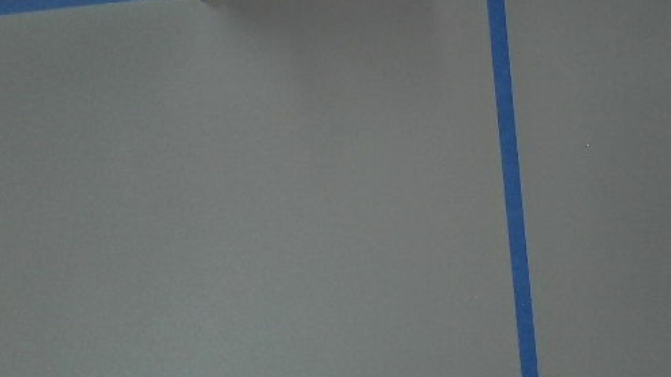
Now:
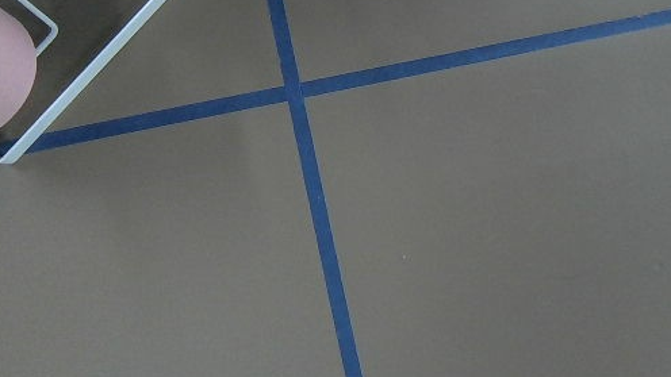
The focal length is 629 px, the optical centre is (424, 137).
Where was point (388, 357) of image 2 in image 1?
[557, 245]
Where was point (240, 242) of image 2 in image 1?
[419, 107]
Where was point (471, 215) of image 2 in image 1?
[667, 110]
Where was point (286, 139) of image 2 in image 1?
[477, 4]
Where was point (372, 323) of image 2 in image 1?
[545, 208]
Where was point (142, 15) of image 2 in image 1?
out of view
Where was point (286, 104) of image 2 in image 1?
out of view
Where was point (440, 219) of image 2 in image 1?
[632, 110]
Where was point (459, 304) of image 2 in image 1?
[639, 203]
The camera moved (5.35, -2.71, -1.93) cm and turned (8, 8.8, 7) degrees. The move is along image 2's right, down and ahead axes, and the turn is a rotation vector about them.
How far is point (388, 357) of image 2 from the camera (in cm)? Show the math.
Same point in image 1: (557, 245)
Lens distortion: small
Corrected for the turn = (557, 245) rotated by (-8, -8.8, -7) degrees = (479, 323)
Disparity in x = 479 - 388 = 91 px
Pixels from centre = 479 - 424 = 55 px
Depth = (focal length × move right - pixels from centre × move ahead) / disparity = (629 × 5.35 - 55 × (-1.93)) / 91 = (3365.15 - (-106.15)) / 91 = 3471.3 / 91 = 38.1 cm
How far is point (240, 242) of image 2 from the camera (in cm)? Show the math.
Same point in image 1: (419, 107)
Lens distortion: small
Corrected for the turn = (419, 107) rotated by (-8, -8.8, -7) degrees = (323, 202)
Disparity in x = 323 - 240 = 83 px
Pixels from centre = 323 - 424 = -101 px
Depth = (focal length × move right - pixels from centre × move ahead) / disparity = (629 × 5.35 - (-101) × (-1.93)) / 83 = (3365.15 - 194.93) / 83 = 3170.22 / 83 = 38.2 cm
